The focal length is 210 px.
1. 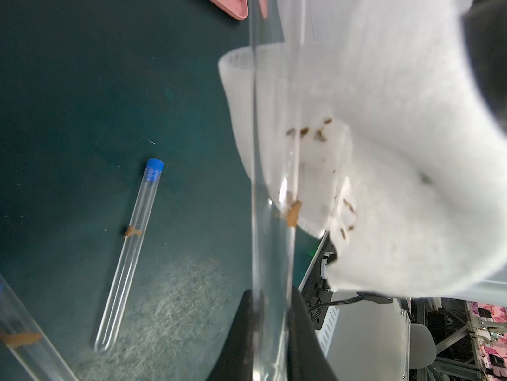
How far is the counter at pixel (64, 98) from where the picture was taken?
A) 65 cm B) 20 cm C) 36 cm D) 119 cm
B)
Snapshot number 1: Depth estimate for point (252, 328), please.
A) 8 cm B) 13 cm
A)
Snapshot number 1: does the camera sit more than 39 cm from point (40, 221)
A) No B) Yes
A)
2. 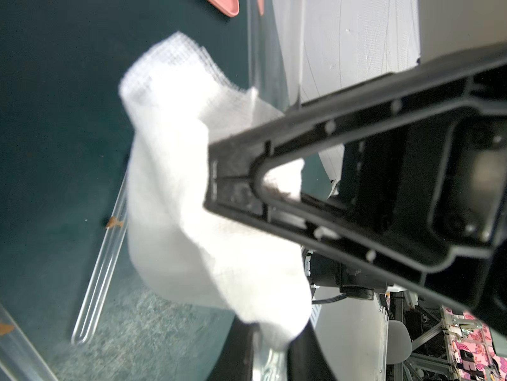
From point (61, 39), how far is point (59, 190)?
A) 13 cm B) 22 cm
A)
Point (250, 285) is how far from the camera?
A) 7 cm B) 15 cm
A)
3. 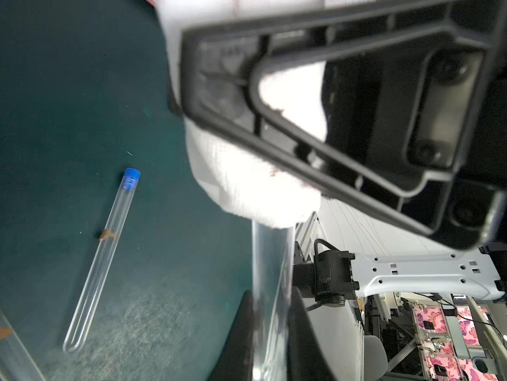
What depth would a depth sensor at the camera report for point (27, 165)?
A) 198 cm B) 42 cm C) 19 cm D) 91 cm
C)
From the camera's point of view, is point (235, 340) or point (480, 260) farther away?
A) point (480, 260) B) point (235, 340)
A)
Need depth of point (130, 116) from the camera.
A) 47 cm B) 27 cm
B)
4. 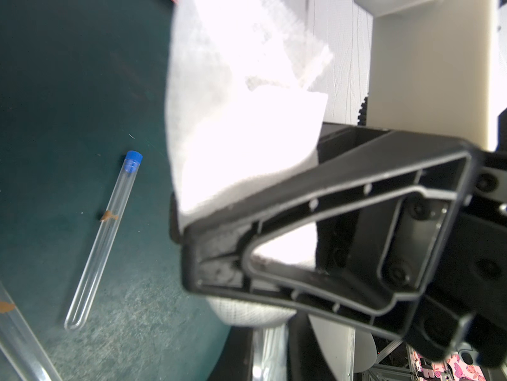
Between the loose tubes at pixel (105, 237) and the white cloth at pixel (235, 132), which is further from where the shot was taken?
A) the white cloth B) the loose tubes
B)
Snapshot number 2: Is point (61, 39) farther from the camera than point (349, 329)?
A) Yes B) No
B)
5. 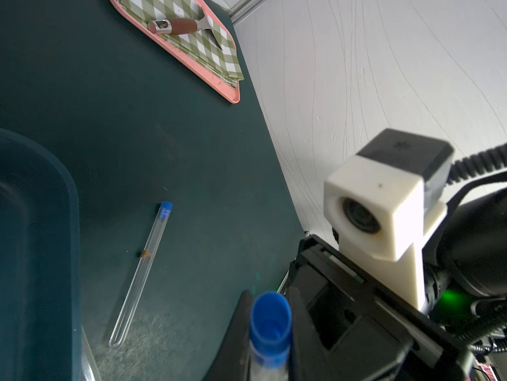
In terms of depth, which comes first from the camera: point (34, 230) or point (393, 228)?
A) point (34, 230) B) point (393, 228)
B)
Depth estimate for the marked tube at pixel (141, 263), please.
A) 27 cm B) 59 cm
A)
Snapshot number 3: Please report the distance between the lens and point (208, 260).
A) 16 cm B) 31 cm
B)
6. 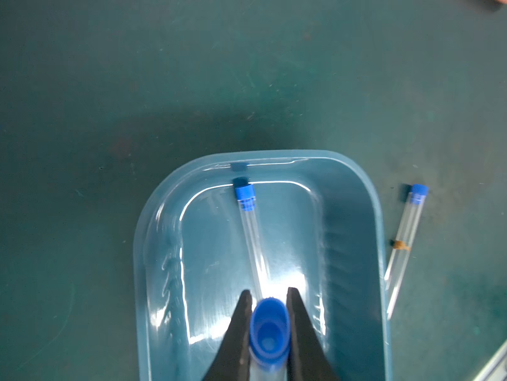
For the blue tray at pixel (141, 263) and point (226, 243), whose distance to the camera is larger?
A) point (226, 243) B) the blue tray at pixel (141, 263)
A)
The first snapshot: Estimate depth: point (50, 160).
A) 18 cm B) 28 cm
A)
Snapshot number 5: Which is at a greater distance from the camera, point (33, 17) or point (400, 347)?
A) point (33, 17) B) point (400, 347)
A)
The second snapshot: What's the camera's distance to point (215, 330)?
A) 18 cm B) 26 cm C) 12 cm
B)
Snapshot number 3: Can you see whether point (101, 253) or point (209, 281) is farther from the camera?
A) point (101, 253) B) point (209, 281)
B)
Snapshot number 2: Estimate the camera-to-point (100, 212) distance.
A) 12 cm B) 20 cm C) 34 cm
B)
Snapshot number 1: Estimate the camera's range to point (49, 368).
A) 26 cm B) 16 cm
B)
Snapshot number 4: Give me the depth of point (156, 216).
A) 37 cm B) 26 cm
B)
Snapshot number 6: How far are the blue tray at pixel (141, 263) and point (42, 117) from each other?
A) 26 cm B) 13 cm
B)
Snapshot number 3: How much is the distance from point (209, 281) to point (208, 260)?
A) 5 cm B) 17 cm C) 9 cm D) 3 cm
D)
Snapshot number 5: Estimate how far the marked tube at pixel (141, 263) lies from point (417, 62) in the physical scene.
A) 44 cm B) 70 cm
B)
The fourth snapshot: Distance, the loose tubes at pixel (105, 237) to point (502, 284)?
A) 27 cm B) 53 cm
A)
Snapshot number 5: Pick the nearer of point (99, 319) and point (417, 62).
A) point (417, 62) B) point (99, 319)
B)
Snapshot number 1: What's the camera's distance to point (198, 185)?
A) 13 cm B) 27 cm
B)
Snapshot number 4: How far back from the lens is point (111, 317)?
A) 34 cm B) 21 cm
B)
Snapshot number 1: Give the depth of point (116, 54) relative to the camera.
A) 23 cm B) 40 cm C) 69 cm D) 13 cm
A)
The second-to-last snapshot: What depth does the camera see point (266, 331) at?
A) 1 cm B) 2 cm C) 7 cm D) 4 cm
C)
